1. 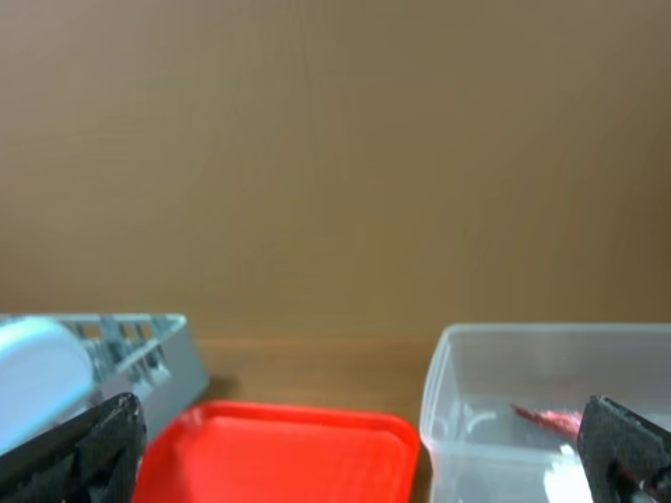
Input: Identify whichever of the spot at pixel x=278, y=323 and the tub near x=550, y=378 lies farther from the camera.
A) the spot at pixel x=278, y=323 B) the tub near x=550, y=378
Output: A)
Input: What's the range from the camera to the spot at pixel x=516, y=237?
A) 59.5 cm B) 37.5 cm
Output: A)
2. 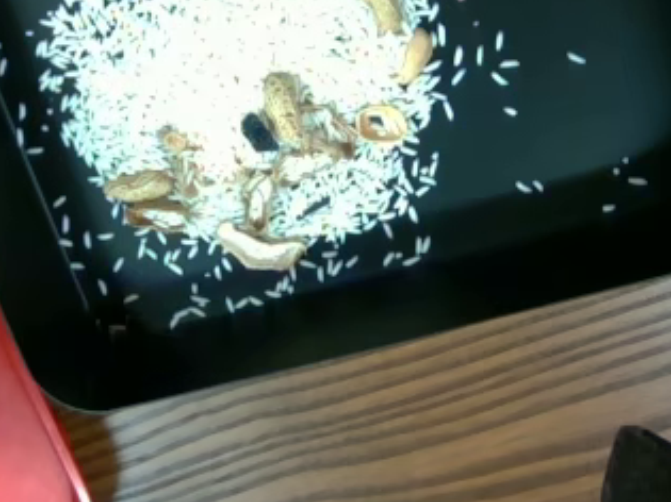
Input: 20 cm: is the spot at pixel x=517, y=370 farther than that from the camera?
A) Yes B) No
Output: A)
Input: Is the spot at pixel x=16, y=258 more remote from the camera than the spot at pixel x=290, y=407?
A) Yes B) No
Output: B)
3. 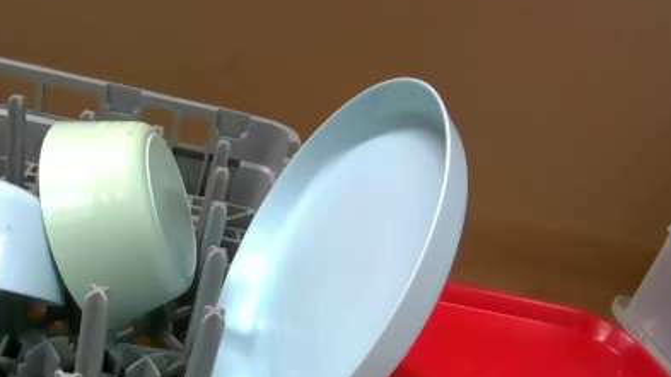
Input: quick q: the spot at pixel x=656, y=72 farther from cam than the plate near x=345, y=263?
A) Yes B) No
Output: A)
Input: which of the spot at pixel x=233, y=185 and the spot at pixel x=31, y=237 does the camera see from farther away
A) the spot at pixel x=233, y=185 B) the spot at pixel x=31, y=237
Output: A)
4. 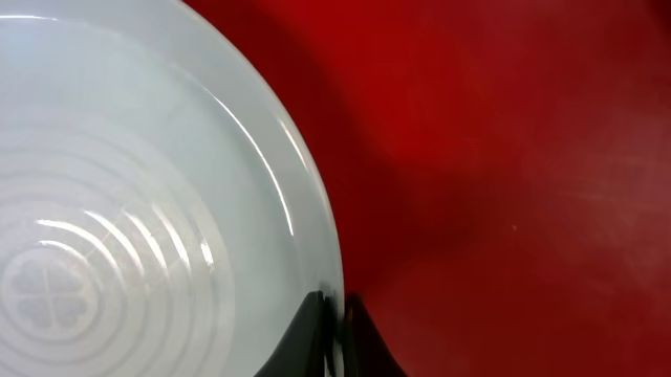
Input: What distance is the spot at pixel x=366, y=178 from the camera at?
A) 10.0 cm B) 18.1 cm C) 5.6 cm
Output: A)
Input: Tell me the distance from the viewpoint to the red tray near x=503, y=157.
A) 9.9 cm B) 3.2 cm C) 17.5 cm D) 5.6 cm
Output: A)
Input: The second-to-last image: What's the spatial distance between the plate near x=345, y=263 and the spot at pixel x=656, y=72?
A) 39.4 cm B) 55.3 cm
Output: B)
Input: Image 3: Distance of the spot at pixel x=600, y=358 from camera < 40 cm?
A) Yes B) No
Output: B)
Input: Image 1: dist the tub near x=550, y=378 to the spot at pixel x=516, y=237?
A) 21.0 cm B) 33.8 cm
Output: A)
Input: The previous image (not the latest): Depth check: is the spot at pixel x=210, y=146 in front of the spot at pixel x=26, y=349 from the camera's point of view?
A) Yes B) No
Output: B)
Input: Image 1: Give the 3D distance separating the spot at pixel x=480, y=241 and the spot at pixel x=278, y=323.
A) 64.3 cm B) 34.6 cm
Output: B)
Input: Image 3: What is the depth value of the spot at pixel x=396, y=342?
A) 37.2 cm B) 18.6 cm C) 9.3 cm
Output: B)
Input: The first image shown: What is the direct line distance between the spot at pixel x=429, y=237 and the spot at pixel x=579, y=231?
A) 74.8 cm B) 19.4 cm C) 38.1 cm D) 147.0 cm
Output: B)
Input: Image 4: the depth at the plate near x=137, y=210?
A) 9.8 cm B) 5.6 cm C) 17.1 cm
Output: A)
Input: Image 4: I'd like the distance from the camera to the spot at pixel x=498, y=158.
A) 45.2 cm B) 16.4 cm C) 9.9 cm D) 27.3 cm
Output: C)
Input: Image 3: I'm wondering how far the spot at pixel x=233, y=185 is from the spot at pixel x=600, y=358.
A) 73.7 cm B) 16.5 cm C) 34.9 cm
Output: C)
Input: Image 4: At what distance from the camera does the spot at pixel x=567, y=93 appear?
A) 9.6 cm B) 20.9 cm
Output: A)
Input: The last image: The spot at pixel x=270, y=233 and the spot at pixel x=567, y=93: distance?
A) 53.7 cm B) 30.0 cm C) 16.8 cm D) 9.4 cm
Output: D)
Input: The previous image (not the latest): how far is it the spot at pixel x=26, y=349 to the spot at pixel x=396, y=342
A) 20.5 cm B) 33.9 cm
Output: A)
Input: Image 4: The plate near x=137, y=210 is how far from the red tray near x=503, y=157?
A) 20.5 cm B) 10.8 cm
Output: B)
